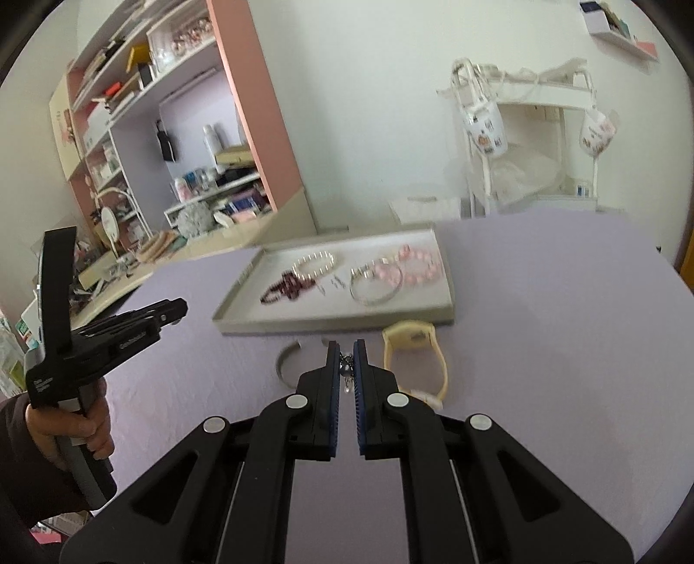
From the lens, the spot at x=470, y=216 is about 87.7cm away.
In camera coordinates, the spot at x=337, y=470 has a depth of 17.0cm.
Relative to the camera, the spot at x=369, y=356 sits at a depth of 25.6cm.
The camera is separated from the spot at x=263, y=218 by 72.0cm.
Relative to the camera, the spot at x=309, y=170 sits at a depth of 90.6cm.
